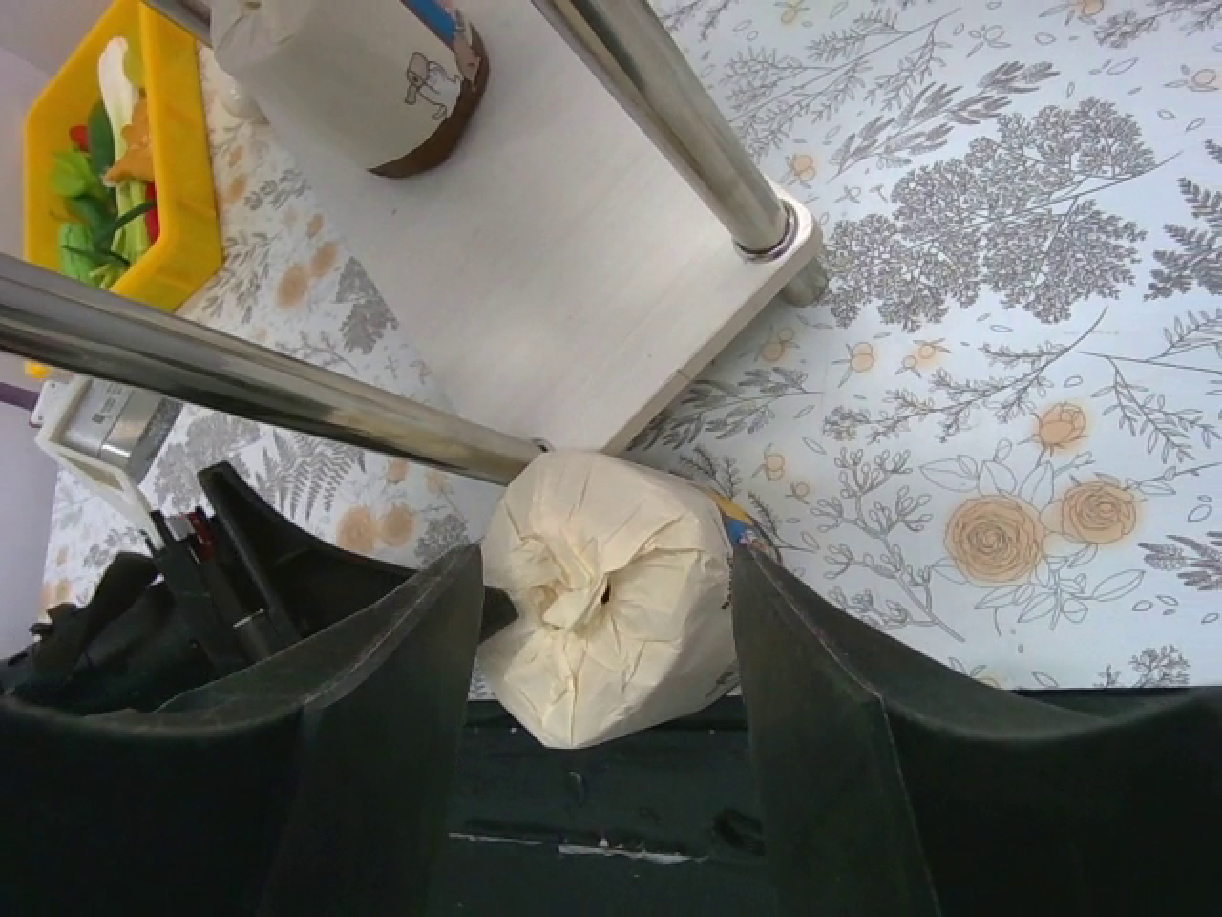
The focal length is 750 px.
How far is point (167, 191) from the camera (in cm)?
65.3
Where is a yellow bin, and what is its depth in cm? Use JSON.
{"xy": [184, 256], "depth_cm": 65.9}
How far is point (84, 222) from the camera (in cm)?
80.7
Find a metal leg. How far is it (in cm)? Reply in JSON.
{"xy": [617, 37], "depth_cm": 21.6}
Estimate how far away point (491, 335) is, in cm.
41.3
